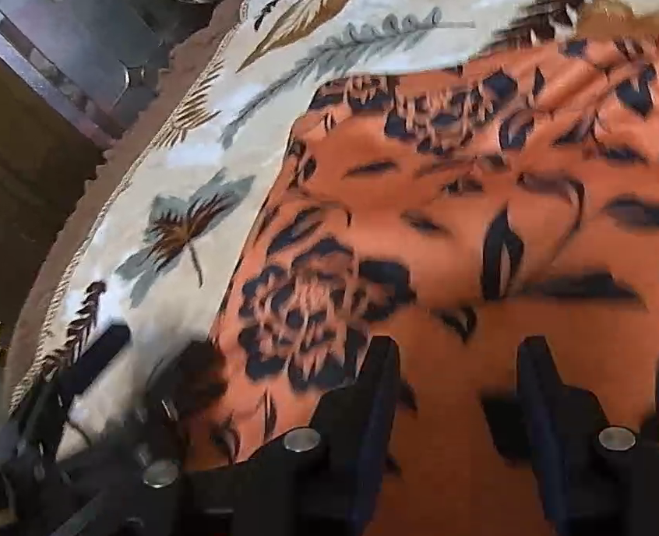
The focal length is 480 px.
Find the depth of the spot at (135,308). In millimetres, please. Estimated at 371 millimetres.
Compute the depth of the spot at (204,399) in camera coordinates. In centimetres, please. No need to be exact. 20 centimetres, roughly.
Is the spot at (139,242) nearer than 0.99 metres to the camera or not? yes
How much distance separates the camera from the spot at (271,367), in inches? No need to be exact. The depth is 7 inches.
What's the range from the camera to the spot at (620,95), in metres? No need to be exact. Looks like 0.17 metres.
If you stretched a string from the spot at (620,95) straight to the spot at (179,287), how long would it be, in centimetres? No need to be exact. About 31 centimetres.
